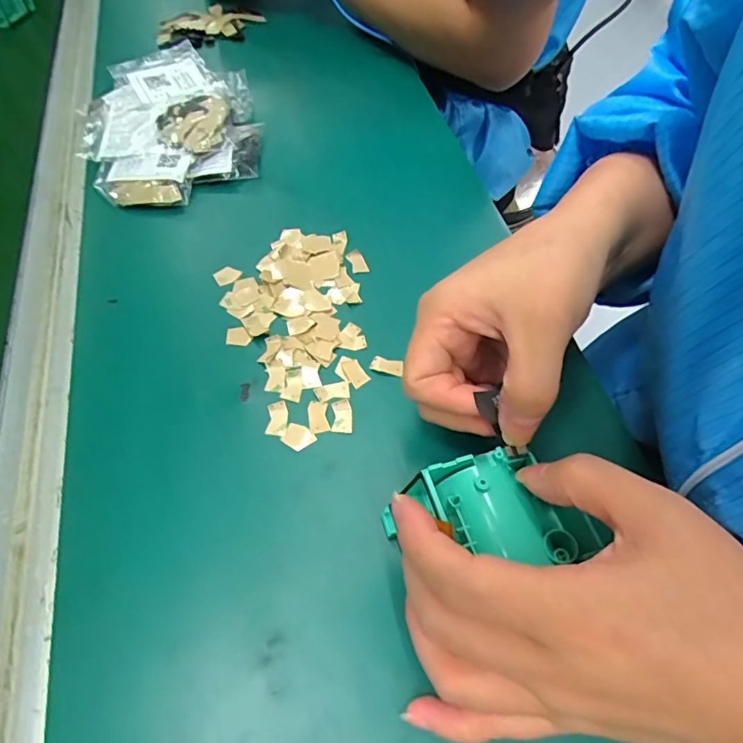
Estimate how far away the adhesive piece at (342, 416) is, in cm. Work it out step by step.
Opposite edges: (342, 398), (342, 433)
True span ≈ 2.0 cm
Apparent span = 433 - 398 = 35 px
Focal length ≈ 520 px
Distance from the camera = focal length * true span / apparent span = 520 * 2.0 / 35 = 29.7 cm
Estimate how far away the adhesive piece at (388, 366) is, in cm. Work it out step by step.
Opposite edges: (370, 362), (403, 369)
True span ≈ 2.0 cm
Apparent span = sqrt((403 - 370)^2 + (369 - 362)^2) = 34 px
Distance from the camera = focal length * true span / apparent span = 520 * 2.0 / 34 = 30.6 cm
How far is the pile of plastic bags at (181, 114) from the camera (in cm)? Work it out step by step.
Opposite edges: (83, 126), (261, 126)
True span ≈ 14.6 cm
Apparent span = 261 - 83 = 178 px
Distance from the camera = focal length * true span / apparent span = 520 * 14.6 / 178 = 42.7 cm
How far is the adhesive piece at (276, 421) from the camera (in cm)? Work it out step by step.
Opposite edges: (279, 400), (276, 436)
True span ≈ 2.0 cm
Apparent span = sqrt((279 - 276)^2 + (436 - 400)^2) = 36 px
Distance from the camera = focal length * true span / apparent span = 520 * 2.0 / 36 = 28.9 cm
